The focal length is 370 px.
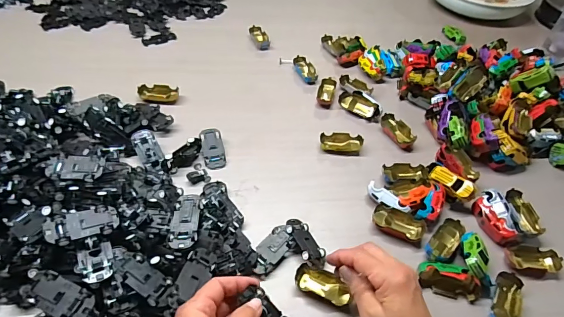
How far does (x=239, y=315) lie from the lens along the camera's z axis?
31.6 centimetres

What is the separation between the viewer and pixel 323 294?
0.40 meters

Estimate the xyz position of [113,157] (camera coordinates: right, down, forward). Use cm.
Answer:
(-22.7, -0.1, 50.6)

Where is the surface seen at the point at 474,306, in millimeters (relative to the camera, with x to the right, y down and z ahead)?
(218, 167, 402)

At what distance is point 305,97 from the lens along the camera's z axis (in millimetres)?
635

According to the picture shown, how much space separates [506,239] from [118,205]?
460mm

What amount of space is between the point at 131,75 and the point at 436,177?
533mm

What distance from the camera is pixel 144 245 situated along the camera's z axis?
389 mm

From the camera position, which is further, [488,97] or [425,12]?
[425,12]

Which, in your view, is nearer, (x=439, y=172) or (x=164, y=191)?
(x=164, y=191)

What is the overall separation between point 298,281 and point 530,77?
493mm

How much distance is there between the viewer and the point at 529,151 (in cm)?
54.3

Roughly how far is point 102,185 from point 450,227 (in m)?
0.42

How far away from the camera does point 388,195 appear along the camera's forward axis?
0.47 meters

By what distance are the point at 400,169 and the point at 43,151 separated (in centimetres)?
46.6

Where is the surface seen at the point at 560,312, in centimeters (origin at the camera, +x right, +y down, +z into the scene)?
(31.9, 17.6, 40.3)

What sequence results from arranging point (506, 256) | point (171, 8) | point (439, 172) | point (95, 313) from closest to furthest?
point (95, 313) < point (506, 256) < point (439, 172) < point (171, 8)

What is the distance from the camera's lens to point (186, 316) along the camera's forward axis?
12.36 inches

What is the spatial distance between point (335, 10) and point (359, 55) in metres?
0.22

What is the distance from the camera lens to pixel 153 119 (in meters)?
0.56

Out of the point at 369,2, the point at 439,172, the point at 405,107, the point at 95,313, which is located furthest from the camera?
the point at 369,2

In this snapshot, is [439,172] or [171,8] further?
[171,8]

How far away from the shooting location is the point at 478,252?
1.323 ft
